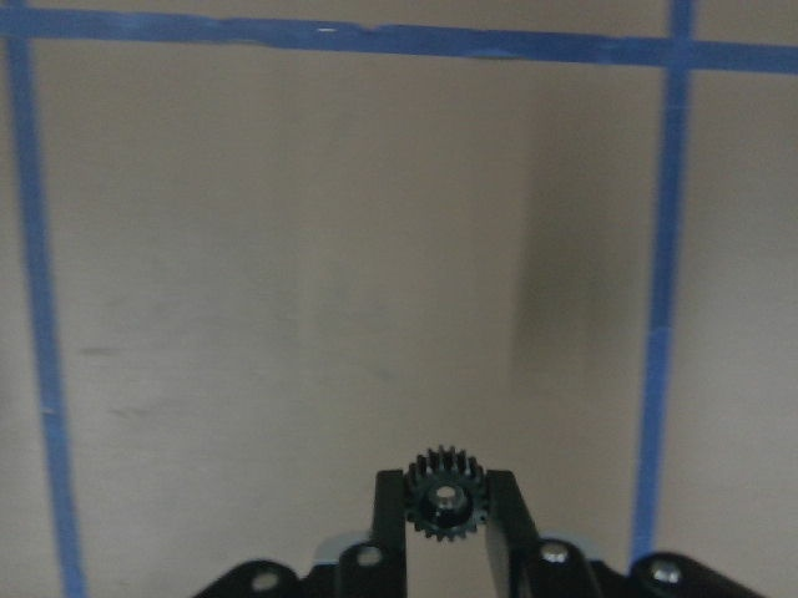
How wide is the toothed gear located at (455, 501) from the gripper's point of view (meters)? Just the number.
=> 0.019
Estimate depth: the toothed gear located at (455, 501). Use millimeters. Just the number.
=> 142
